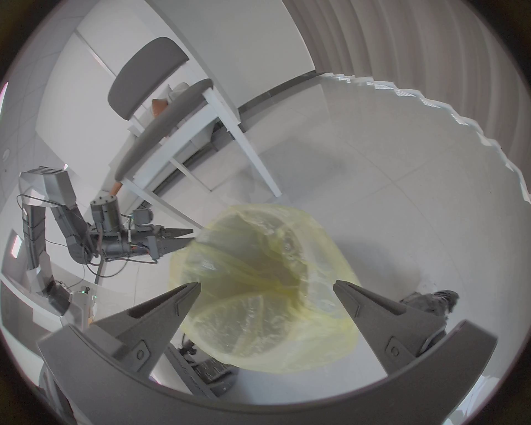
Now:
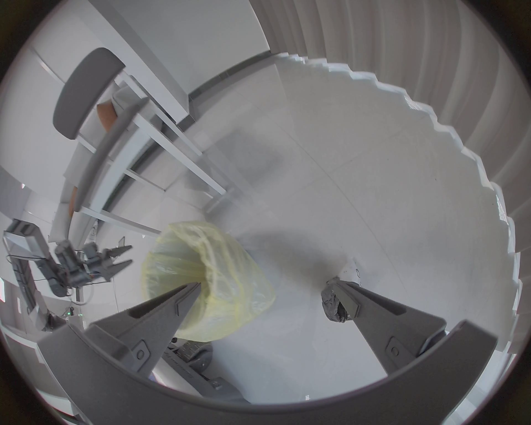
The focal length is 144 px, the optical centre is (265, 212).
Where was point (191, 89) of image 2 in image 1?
[240, 103]
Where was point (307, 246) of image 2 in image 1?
[379, 258]
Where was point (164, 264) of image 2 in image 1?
[210, 258]
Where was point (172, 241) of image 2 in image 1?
[227, 231]
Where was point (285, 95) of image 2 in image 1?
[338, 108]
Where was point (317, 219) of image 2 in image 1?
[389, 228]
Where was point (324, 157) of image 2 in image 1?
[389, 165]
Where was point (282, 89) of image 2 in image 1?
[334, 104]
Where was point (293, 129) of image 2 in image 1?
[352, 139]
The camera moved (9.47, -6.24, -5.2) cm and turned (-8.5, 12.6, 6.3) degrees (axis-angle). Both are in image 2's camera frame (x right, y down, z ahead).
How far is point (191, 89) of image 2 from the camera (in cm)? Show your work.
Same point in image 1: (240, 103)
Lens distortion: too large to triangulate
Depth ~ 122.6 cm
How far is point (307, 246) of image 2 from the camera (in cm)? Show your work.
Same point in image 1: (379, 258)
Lens distortion: too large to triangulate
Depth ~ 40.9 cm
